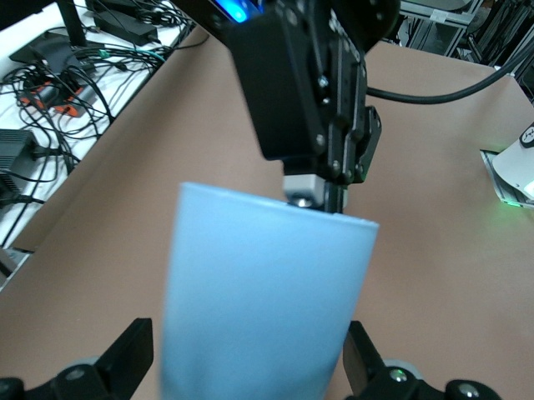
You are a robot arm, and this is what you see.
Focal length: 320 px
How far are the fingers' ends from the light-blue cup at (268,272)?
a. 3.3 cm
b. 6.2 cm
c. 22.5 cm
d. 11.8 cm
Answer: b. 6.2 cm
